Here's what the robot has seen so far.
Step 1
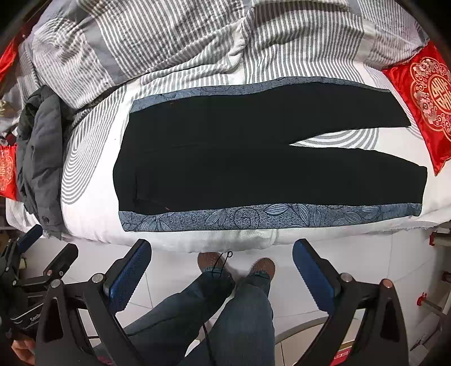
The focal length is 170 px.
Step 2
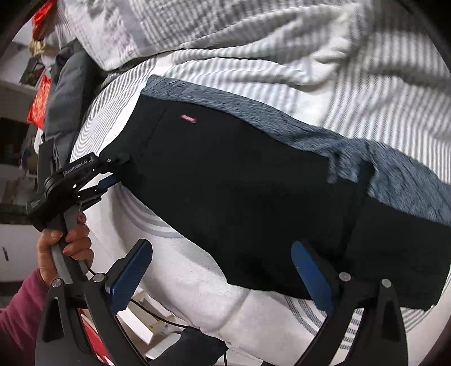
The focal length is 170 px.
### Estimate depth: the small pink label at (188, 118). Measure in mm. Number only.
218

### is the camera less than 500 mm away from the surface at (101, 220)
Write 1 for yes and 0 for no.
1

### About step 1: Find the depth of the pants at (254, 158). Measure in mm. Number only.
340

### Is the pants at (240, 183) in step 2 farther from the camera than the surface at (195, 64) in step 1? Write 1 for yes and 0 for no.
0

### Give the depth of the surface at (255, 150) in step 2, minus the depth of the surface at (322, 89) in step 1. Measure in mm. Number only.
-127

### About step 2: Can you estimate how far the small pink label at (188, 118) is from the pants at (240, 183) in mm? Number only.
112

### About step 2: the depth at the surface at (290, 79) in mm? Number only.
193

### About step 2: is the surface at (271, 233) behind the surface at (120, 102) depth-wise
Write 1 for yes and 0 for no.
0

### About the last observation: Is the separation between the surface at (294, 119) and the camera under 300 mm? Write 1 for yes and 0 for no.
1

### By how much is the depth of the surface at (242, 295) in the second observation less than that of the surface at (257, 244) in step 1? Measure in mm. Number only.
181

